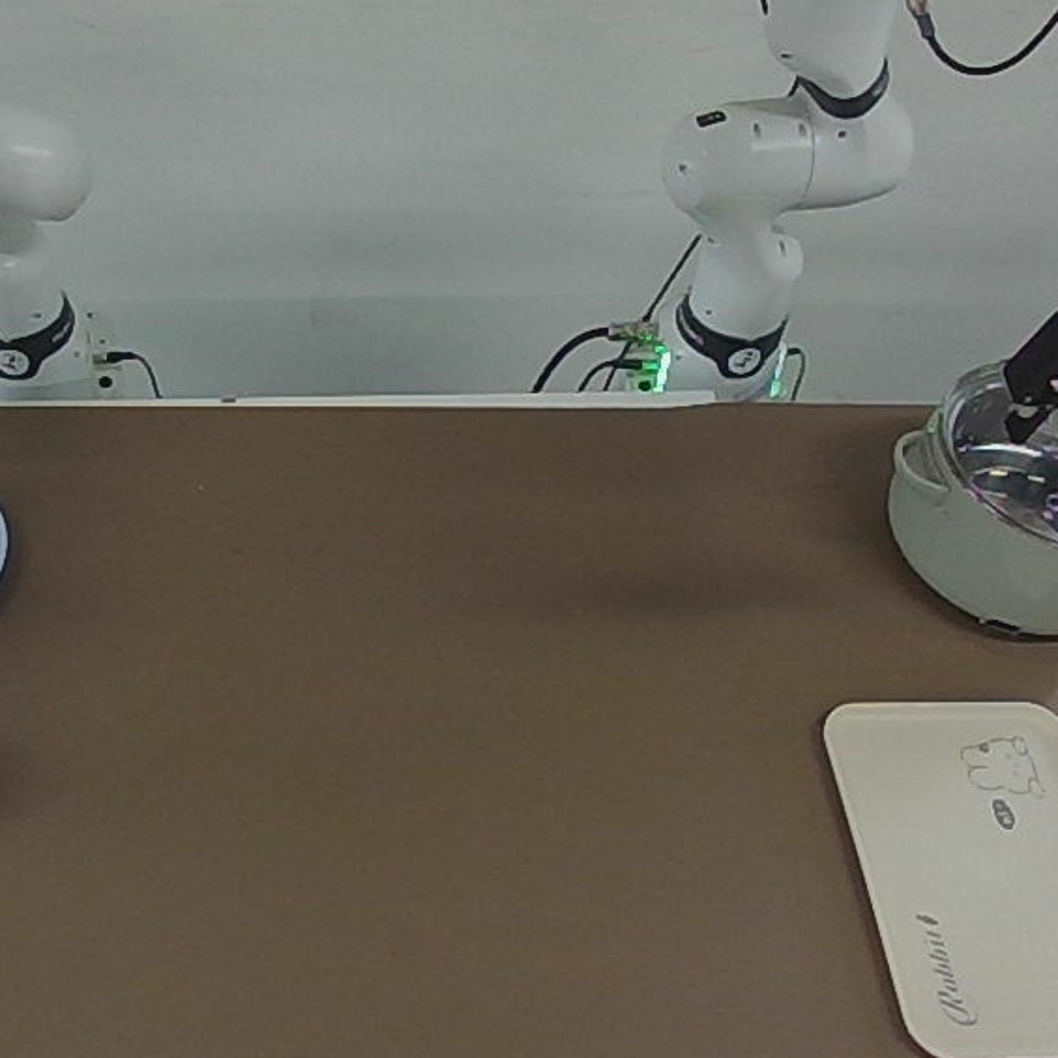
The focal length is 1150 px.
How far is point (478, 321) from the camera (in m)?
1.95
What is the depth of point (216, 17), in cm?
151.1
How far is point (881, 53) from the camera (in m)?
1.04
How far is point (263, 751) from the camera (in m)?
1.00
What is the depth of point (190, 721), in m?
1.02
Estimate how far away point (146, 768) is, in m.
0.99
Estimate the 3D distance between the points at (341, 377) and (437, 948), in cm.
133.9
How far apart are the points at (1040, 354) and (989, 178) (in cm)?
129.8
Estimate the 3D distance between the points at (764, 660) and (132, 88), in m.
1.18
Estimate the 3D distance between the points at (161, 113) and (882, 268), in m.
1.18
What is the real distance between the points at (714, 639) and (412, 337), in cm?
105.4
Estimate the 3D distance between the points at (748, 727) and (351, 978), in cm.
41.7
